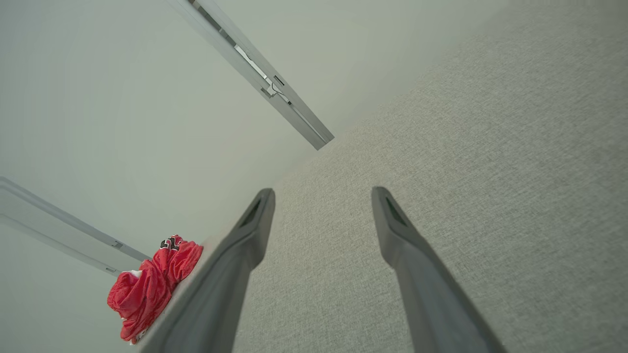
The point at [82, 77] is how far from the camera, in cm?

67.8 centimeters

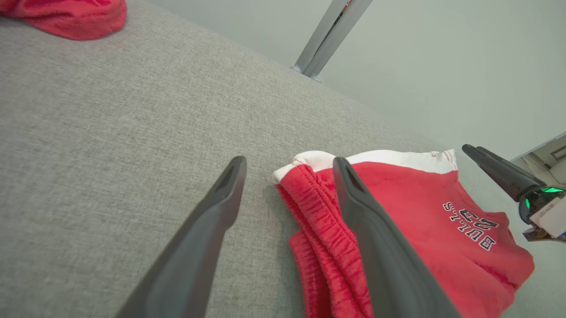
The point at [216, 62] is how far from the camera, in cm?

21.5 centimeters

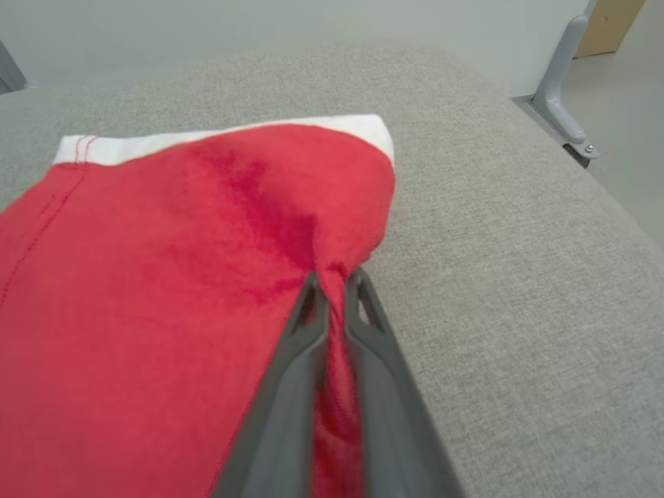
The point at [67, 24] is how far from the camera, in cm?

48.2 centimeters

